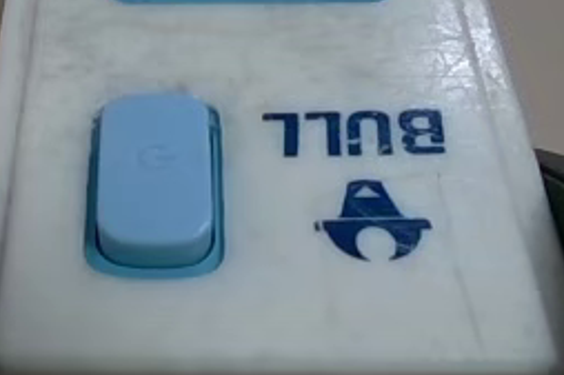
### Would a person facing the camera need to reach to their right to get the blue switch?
yes

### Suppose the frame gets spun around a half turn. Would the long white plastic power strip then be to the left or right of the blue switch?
left

